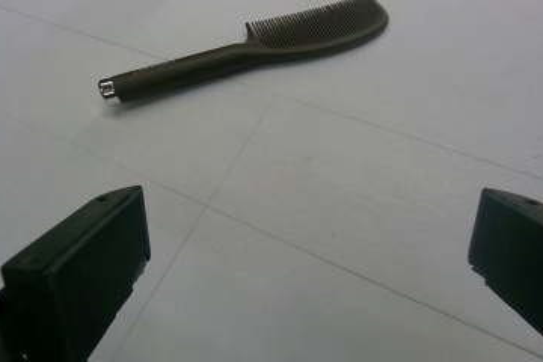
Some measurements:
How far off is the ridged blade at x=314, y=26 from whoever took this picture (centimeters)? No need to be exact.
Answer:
Looks like 25 cm.
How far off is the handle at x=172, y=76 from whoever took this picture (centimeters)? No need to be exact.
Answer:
Looks like 22 cm.
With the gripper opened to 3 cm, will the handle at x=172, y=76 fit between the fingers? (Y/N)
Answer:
Y.
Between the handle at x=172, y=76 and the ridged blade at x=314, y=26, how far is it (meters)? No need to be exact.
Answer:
Just about 0.11 m.
